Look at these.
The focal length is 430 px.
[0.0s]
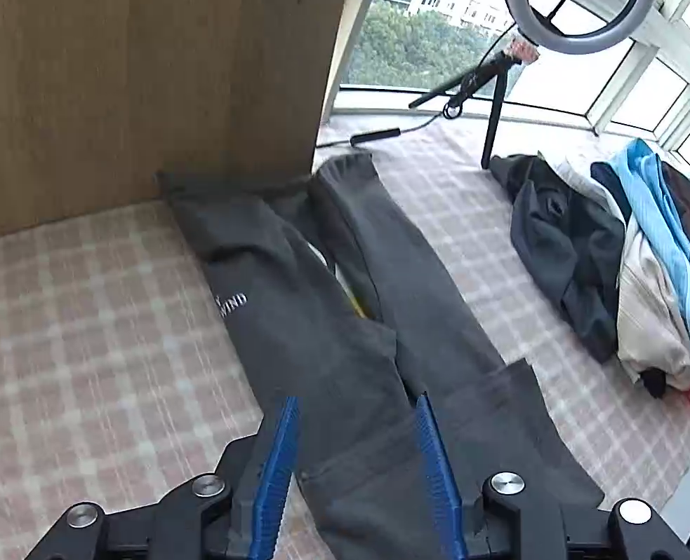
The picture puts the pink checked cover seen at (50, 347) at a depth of 0.30 meters.
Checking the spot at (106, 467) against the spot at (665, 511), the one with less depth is the spot at (106, 467).
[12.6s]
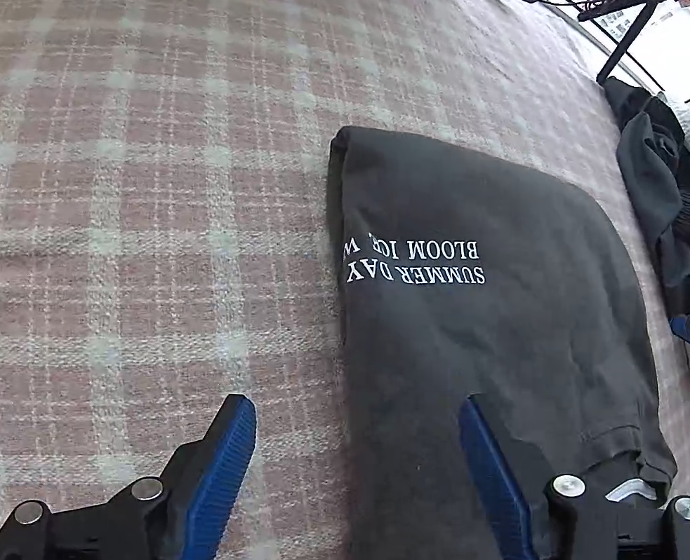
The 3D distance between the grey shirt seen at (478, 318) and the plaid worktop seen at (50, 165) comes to 0.19 meters.
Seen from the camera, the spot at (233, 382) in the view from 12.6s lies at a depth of 0.15 meters.
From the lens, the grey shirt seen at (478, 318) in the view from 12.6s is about 0.19 meters away.
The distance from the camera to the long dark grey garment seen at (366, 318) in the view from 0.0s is 0.38 meters.
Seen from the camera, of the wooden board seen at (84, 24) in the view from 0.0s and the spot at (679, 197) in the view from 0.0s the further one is the spot at (679, 197) in the view from 0.0s.
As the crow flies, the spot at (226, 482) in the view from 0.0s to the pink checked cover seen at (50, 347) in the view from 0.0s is 0.31 meters.
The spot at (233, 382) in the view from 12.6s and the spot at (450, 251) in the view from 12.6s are 0.11 meters apart.
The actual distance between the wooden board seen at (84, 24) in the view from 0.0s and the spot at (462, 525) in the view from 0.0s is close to 0.42 meters.
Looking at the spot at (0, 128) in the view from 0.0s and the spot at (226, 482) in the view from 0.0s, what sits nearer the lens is the spot at (226, 482) in the view from 0.0s.
